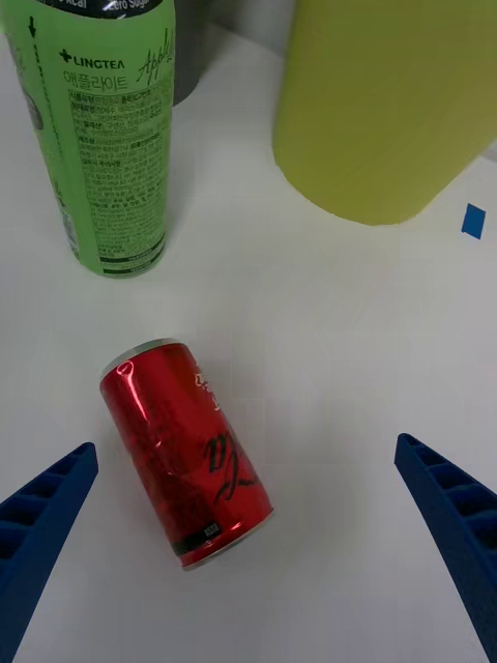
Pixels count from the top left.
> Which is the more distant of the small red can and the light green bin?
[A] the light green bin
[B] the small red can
[A] the light green bin
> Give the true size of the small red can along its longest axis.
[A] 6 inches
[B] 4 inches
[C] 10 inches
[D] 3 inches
[B] 4 inches
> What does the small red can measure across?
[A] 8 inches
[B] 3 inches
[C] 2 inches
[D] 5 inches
[C] 2 inches
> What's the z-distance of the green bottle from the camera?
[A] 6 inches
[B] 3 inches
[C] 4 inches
[A] 6 inches
